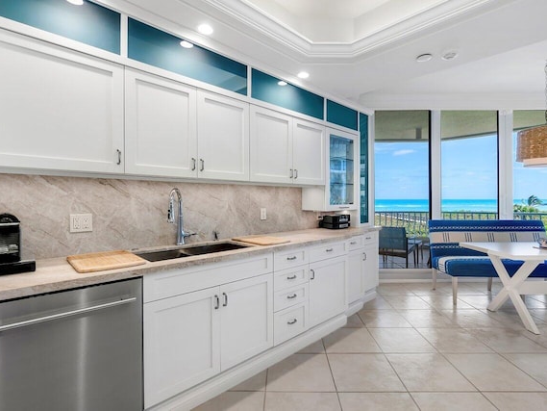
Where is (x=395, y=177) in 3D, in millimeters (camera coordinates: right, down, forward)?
(1951, -444, 4730)

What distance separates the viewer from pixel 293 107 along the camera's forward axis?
306 centimetres

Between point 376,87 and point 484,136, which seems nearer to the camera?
point 376,87

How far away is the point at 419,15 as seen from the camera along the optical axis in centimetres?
227

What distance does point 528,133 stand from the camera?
307 cm

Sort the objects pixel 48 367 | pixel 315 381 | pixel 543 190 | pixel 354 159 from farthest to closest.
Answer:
pixel 543 190
pixel 354 159
pixel 315 381
pixel 48 367

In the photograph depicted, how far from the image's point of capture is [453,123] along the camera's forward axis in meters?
4.72

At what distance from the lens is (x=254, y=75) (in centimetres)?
268

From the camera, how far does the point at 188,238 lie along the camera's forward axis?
2.49m

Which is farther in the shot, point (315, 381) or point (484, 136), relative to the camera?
point (484, 136)

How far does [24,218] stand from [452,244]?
4.63 metres

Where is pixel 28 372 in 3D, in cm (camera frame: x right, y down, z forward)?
(-104, 70, 131)

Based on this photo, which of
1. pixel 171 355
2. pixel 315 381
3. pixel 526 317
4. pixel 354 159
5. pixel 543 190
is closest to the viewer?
pixel 171 355

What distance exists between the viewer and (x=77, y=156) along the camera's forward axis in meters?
1.73

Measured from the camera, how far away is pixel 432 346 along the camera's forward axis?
259 centimetres

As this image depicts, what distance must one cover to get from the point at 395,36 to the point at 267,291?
2310 millimetres

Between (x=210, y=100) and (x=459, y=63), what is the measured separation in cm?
239

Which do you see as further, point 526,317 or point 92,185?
point 526,317

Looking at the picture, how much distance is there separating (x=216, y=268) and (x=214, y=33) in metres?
1.71

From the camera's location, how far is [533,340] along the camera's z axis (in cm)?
269

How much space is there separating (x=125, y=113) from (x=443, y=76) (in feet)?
12.5

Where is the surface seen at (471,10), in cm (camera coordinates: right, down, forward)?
(138, -136, 205)

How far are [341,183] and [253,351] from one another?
2283 millimetres
